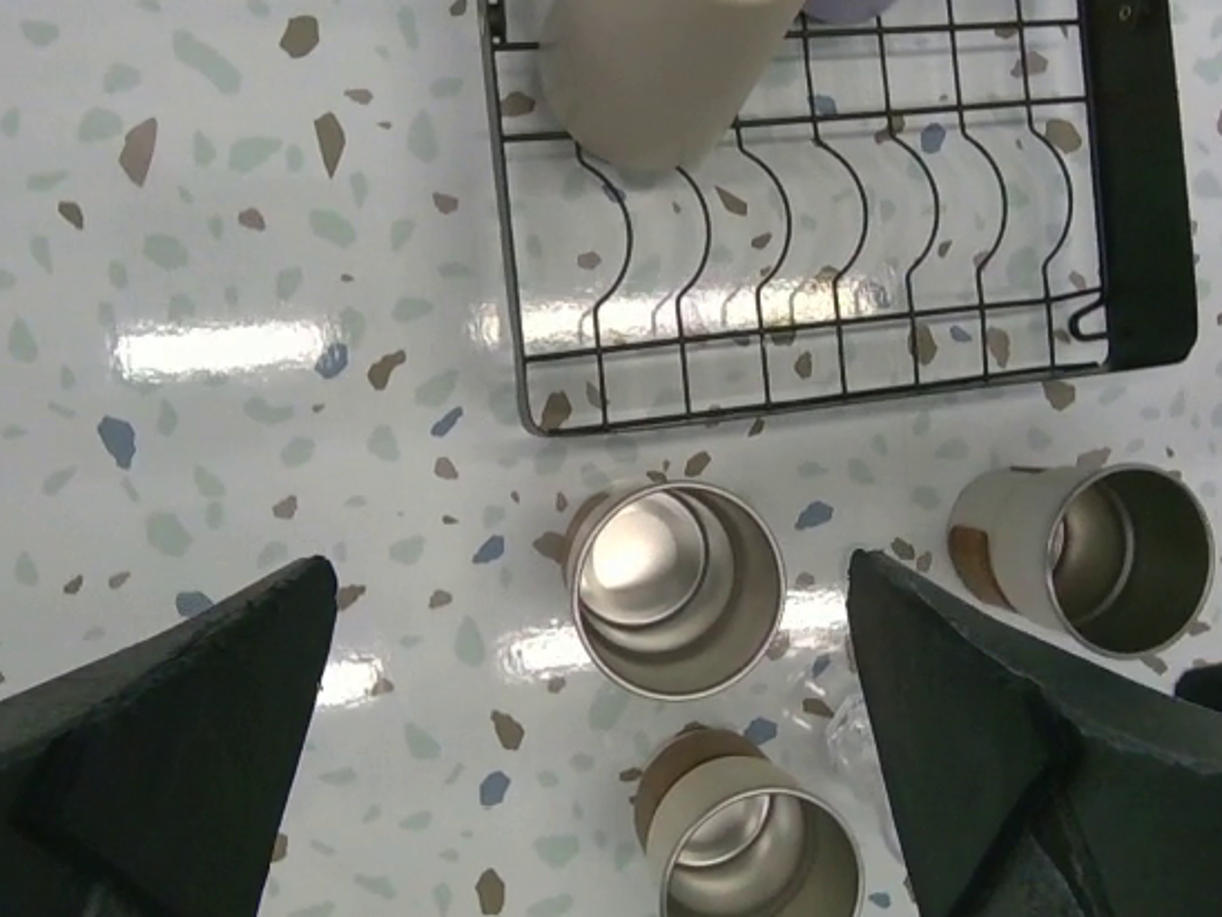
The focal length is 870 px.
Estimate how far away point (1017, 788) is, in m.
0.085
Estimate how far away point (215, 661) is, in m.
0.104
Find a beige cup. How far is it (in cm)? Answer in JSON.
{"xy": [757, 869], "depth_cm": 37.8}
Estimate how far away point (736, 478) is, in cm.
39.6
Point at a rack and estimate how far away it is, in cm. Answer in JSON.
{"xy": [942, 199], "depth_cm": 41.3}
